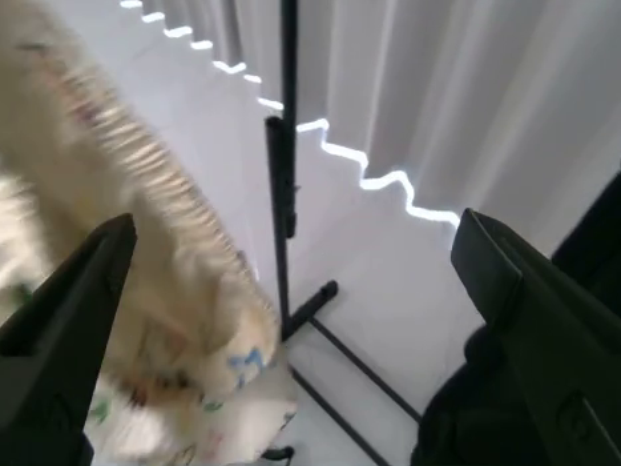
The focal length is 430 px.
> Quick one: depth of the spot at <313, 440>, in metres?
Estimated at 1.057 m.
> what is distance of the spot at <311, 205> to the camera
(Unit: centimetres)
Depth: 142.4 cm.
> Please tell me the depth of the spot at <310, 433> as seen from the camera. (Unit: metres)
Somewhere near 1.063 m.
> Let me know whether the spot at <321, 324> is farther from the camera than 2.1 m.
no
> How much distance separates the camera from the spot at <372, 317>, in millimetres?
The camera is 1221 mm from the spot at <372, 317>.
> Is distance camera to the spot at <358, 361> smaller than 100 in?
yes
